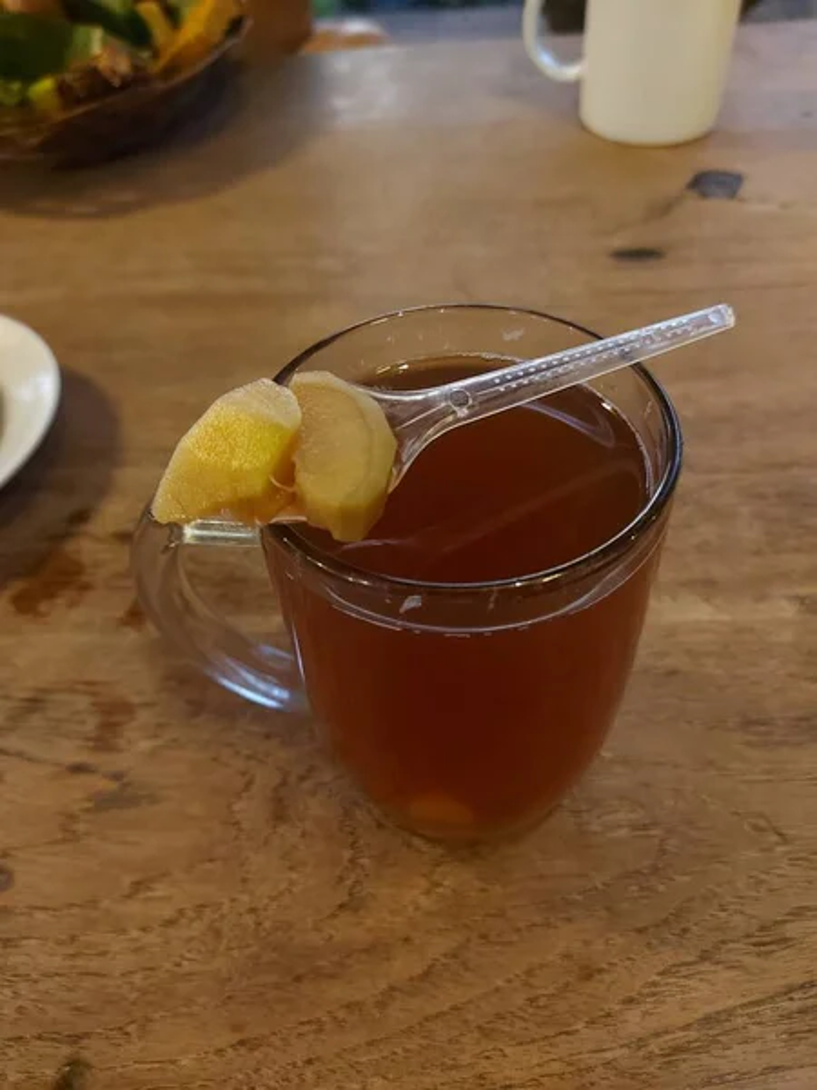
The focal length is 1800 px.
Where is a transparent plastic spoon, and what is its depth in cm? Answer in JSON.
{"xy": [498, 396], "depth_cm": 37.2}
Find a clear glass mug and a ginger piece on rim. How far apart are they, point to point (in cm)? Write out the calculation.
Clear glass mug: pixel (454, 633), depth ≈ 34.8 cm
Ginger piece on rim: pixel (342, 456), depth ≈ 34.6 cm
Difference in the image plane ≈ 4.0 cm
Depth difference = 34.8 - 34.6 = 0.2 cm
Straight-line distance = √(difference in the image plane² + depth difference²) = √(4.0² + 0.2²) = 4.0 cm
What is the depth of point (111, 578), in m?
0.48
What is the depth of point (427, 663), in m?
0.36
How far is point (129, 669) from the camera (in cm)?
45.2
